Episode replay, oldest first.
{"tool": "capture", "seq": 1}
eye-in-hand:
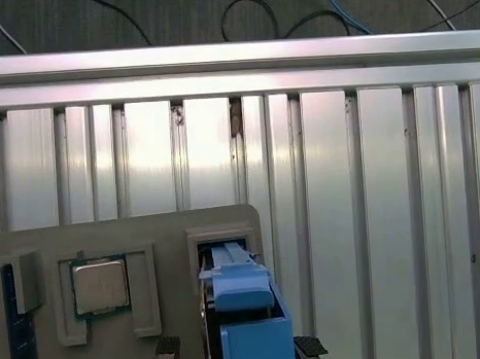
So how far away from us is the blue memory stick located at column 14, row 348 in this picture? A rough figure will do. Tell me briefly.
24 cm from the camera.
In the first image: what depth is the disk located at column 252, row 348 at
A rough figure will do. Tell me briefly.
12 cm.
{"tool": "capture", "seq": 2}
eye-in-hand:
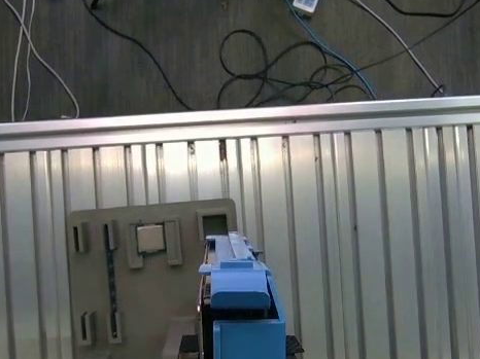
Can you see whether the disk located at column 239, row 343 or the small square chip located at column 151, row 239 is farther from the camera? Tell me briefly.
The small square chip, by depth.
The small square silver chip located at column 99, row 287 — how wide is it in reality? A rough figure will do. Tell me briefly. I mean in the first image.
Probably around 3 cm.
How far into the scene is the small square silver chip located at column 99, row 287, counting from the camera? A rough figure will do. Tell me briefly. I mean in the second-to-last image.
The depth is 26 cm.
